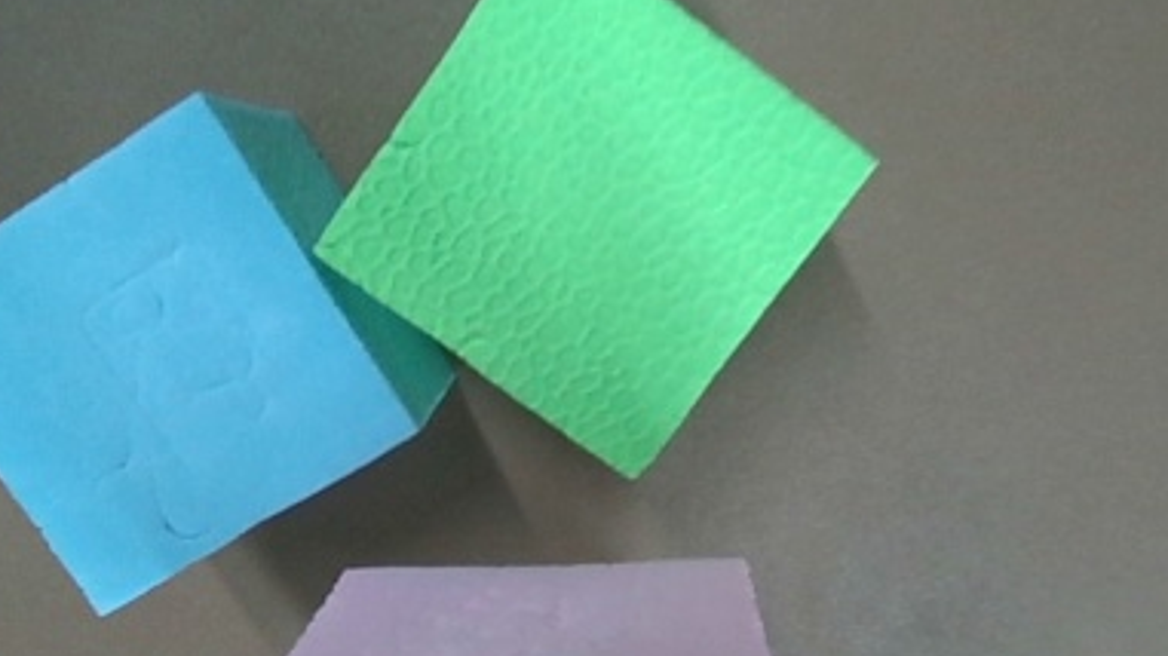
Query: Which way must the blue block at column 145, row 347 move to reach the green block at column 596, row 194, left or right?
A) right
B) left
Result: A
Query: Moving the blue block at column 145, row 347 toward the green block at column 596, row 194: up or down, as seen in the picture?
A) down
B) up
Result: B
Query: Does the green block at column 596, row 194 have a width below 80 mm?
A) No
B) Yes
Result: B
